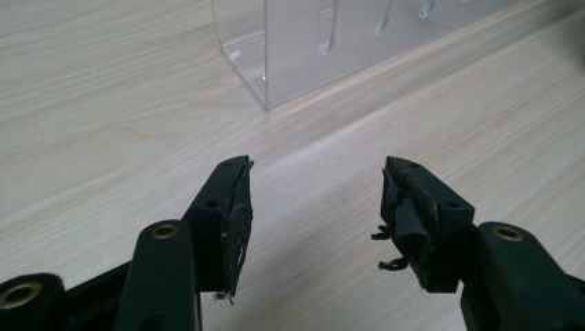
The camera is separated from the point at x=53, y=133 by 16.6 centimeters.
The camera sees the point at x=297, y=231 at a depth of 14.7 centimeters.
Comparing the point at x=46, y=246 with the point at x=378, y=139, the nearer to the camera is the point at x=46, y=246.
